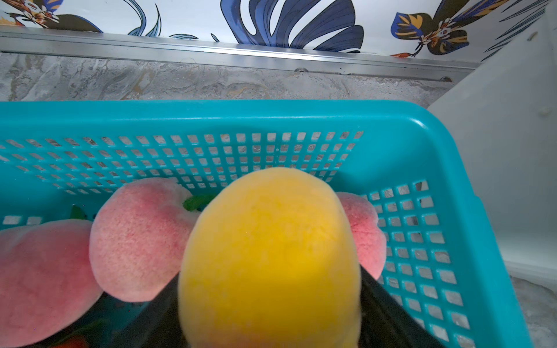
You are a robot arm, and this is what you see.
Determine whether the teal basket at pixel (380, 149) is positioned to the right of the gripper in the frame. Yes.
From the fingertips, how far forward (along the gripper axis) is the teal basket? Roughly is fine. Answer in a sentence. That'd be 75 millimetres.
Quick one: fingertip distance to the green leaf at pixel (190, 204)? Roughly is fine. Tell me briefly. 88 millimetres, roughly.
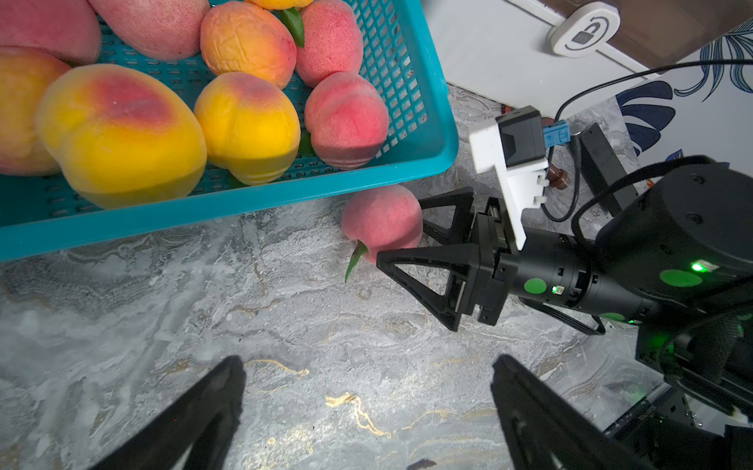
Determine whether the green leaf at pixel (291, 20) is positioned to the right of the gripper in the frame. No.
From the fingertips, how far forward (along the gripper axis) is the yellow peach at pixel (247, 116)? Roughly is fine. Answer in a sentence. That'd be 137 millimetres.
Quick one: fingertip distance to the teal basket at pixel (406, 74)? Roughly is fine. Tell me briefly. 234 millimetres, roughly.
